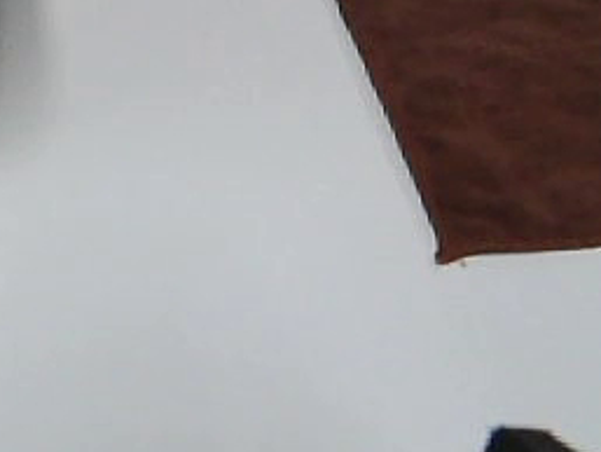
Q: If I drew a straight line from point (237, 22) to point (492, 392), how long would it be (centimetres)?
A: 22 cm
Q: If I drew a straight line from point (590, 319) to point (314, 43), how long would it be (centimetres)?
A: 18 cm
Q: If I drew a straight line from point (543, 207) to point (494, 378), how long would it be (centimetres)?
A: 9 cm
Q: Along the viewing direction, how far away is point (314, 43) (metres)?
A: 0.54 m
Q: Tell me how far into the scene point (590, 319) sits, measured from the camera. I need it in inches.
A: 18 in
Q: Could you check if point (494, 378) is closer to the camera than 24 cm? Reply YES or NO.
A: NO
